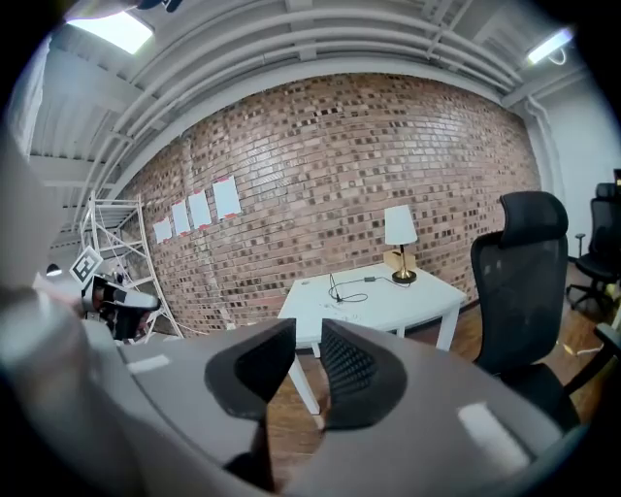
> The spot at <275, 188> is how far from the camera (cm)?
98.4 cm
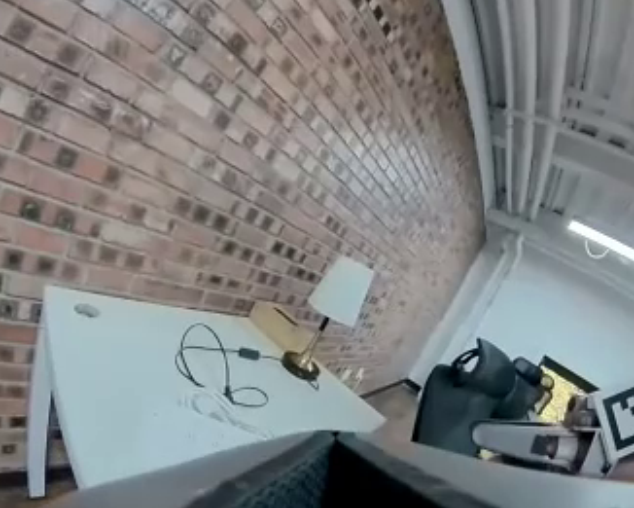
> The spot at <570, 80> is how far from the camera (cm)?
149.1 cm
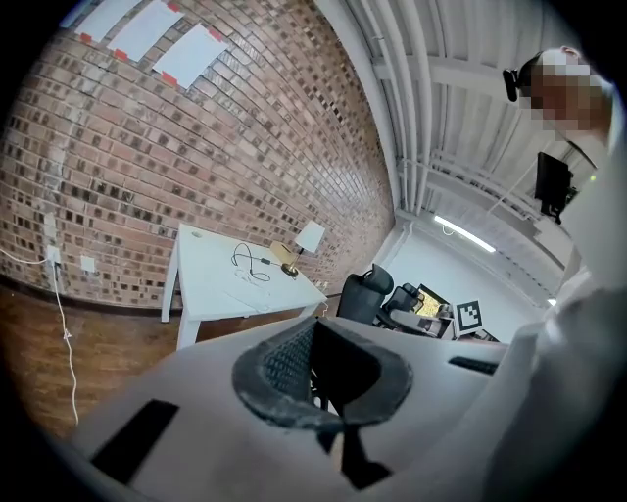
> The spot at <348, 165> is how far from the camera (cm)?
131.3 cm
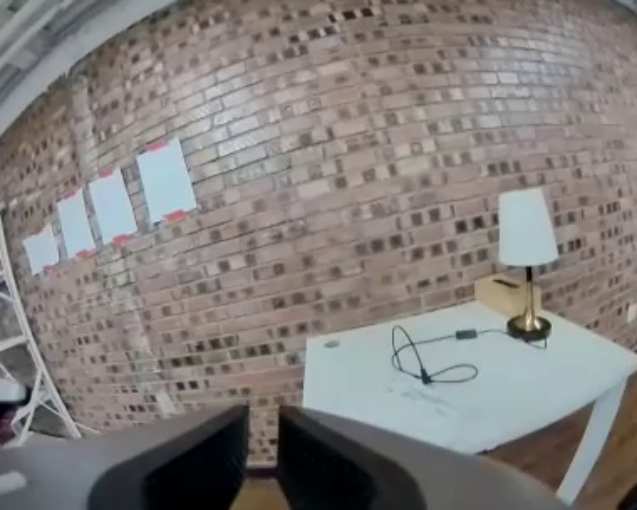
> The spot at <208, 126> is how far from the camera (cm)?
85.3 cm
